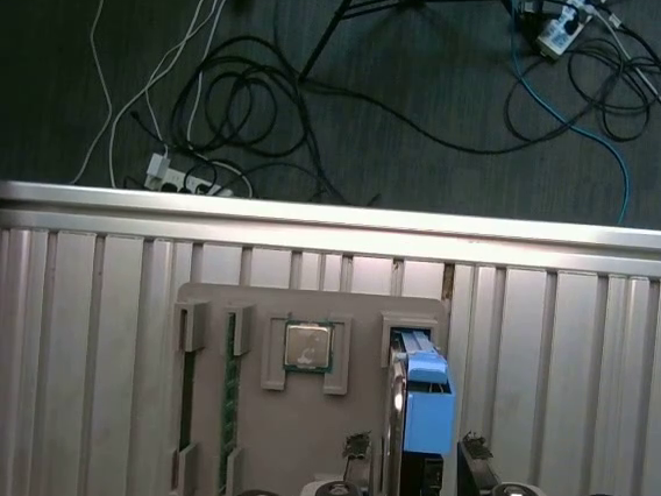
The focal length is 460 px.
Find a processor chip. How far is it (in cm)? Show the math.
Pixel: (306, 340)
Edge pixels: (307, 370), (309, 322)
Span in the image = √((309 − 307)² + (370 − 322)²) = 48 px
Physical span ≈ 3.6 cm
Depth = focal length × physical span ÷ span in the image = 460 × 3.6 ÷ 48 = 34.5 cm
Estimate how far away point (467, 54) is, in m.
1.174
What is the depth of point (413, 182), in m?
1.184
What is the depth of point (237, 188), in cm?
120.6
